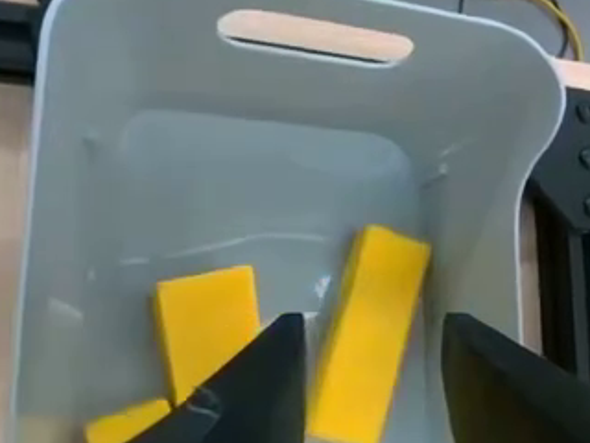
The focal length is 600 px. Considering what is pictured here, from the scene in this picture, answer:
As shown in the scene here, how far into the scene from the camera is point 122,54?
170 mm

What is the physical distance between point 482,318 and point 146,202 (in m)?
0.121

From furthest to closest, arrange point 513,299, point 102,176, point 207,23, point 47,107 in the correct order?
point 102,176, point 513,299, point 207,23, point 47,107

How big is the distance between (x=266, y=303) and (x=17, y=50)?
116mm

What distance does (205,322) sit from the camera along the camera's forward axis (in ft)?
0.608

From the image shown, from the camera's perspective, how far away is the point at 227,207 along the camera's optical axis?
0.219 meters

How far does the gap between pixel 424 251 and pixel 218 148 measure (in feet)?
0.277

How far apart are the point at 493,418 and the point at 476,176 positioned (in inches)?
5.36

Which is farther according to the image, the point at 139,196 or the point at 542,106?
the point at 139,196

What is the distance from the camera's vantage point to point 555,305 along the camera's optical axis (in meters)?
0.229

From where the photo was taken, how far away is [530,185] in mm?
230

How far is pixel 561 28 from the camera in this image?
136.9cm

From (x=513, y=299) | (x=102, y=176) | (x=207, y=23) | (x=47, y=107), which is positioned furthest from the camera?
(x=102, y=176)

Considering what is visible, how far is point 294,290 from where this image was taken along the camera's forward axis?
220 mm

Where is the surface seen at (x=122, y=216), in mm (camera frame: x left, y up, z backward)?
(58, 1, -207)

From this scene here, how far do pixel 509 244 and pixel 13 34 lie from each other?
0.172m

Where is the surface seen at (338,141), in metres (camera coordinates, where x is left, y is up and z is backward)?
(-0.017, 0.031, -0.235)

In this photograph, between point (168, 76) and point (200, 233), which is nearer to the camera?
point (168, 76)

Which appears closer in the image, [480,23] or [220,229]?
[480,23]

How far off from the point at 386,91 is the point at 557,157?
0.081m

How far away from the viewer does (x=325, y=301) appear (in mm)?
221

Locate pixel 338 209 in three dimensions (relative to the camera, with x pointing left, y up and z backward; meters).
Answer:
(-0.017, 0.005, -0.230)

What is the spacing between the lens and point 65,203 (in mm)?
169
